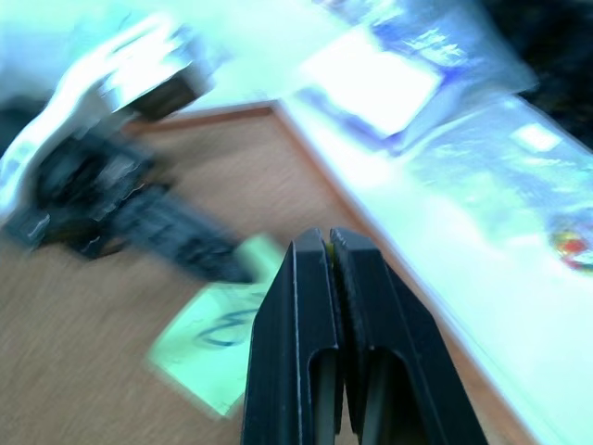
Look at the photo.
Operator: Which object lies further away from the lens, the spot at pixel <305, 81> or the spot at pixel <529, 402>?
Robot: spot at pixel <305, 81>
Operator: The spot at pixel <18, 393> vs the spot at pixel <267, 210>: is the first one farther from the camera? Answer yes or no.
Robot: No.
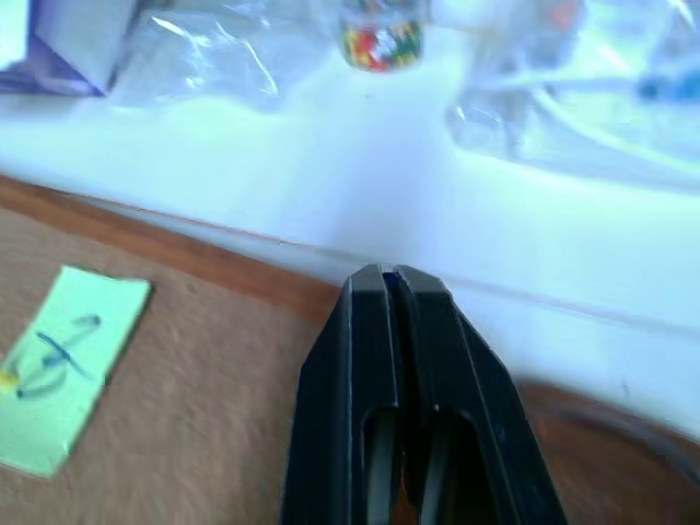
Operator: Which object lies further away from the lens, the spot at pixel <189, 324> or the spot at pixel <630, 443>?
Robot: spot at pixel <189, 324>
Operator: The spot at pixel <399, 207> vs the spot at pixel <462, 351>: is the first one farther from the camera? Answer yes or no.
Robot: Yes.
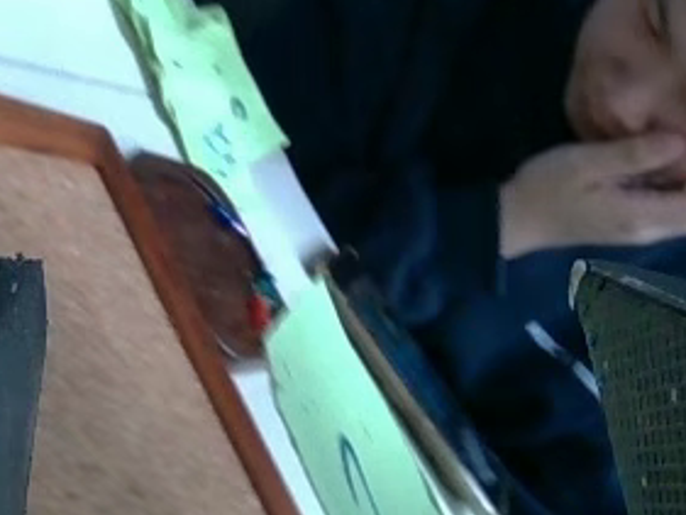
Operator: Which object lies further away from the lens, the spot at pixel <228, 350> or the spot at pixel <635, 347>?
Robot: spot at pixel <228, 350>
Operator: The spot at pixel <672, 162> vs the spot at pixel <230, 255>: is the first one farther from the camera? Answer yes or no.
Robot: Yes.
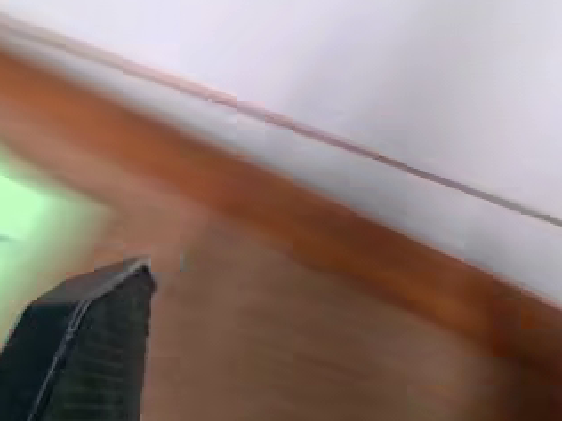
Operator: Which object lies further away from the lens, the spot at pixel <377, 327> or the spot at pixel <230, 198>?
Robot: spot at pixel <230, 198>
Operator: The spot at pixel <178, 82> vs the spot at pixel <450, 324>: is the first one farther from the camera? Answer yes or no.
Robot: Yes.
